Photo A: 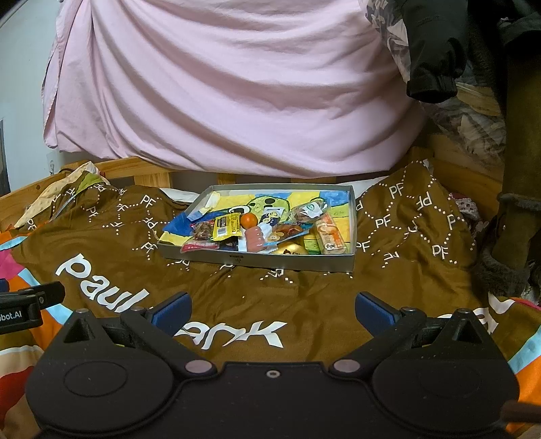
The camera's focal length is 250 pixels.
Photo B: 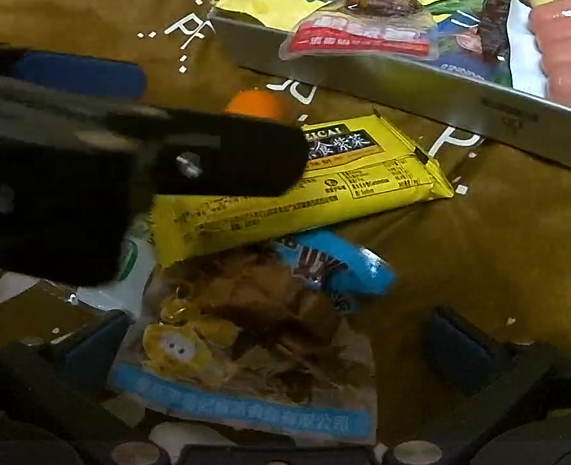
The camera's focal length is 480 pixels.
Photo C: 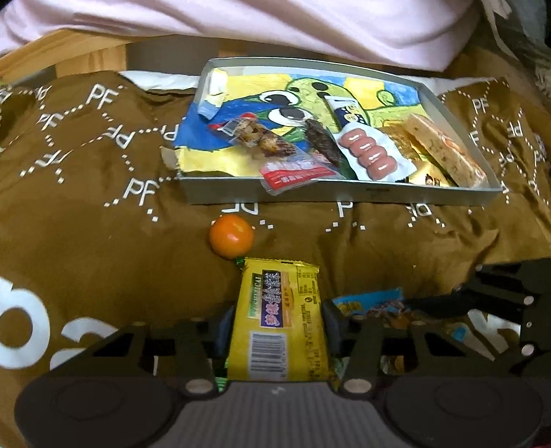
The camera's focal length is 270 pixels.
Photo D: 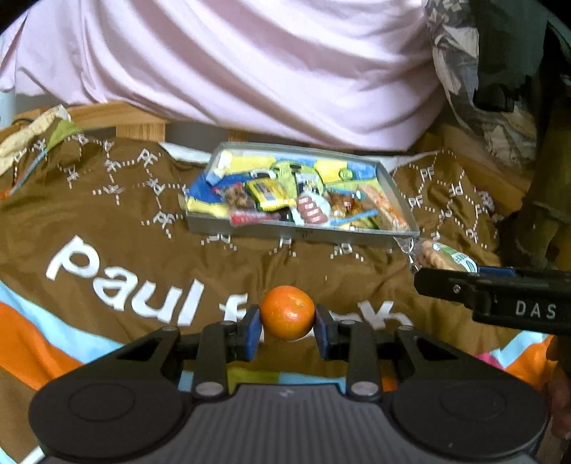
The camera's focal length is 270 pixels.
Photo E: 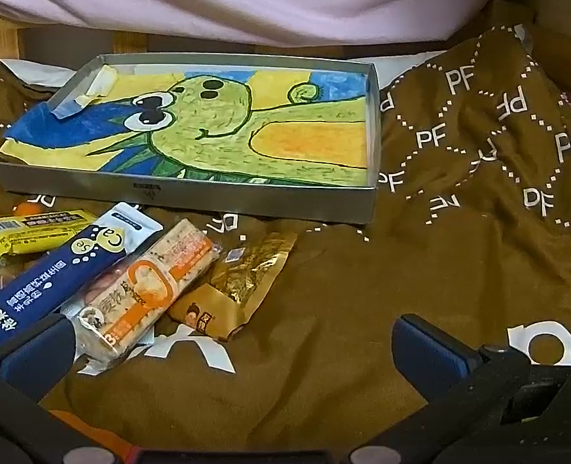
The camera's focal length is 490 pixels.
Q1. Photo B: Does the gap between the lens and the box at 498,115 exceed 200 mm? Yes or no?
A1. no

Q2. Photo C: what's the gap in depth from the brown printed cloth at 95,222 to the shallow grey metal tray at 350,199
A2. about 60 mm

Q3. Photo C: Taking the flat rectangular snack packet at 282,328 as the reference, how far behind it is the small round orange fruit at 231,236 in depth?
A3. about 67 mm

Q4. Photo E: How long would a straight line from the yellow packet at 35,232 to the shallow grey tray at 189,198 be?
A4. about 126 mm

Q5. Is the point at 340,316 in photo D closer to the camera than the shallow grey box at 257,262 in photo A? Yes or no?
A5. yes

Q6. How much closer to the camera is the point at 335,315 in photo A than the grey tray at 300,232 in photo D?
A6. 101 mm

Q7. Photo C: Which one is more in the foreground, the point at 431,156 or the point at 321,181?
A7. the point at 321,181

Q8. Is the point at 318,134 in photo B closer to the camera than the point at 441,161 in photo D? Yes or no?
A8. yes

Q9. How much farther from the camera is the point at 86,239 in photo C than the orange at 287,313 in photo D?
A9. 28 mm

